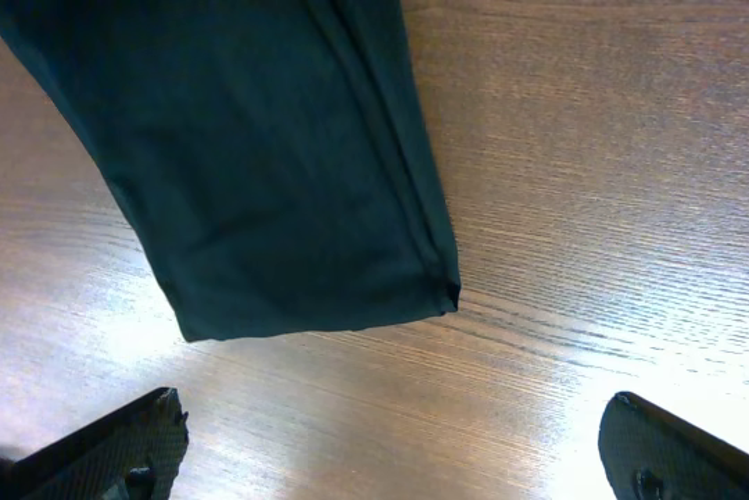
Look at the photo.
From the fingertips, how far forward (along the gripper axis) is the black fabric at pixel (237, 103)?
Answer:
Depth-wise, along the approach, the black fabric at pixel (237, 103) lies in front of the fingers by 18.3 cm.
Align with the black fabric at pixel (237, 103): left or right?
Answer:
Measured against the claw, the black fabric at pixel (237, 103) lies left.
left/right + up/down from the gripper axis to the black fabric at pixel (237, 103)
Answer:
The in-plane displacement from the gripper axis to the black fabric at pixel (237, 103) amounts to 8.6 cm to the left and 4.1 cm up.
